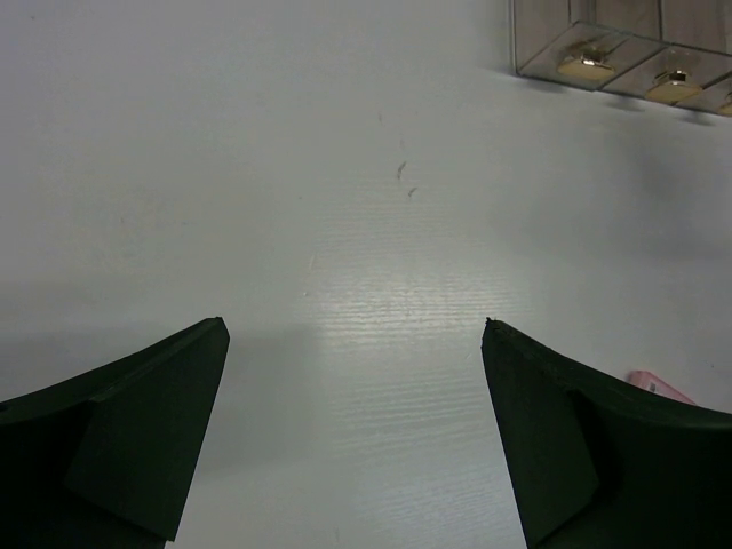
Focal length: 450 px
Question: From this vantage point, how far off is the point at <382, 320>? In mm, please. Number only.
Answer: 294

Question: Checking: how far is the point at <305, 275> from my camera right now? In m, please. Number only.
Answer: 0.282

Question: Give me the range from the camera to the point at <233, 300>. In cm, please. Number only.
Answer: 26.8

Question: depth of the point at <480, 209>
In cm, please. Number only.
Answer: 32.4

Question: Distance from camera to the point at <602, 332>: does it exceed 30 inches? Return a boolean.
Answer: False

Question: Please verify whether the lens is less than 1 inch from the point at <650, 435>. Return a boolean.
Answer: False

